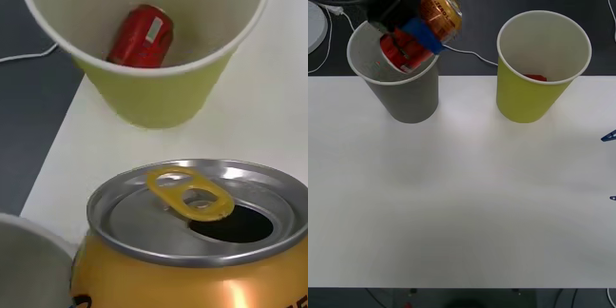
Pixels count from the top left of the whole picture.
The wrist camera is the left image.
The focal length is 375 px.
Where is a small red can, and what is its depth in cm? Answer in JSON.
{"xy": [139, 35], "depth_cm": 47.1}
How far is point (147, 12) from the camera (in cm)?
47.6
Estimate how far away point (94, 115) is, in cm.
51.5
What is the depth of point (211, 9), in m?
0.457
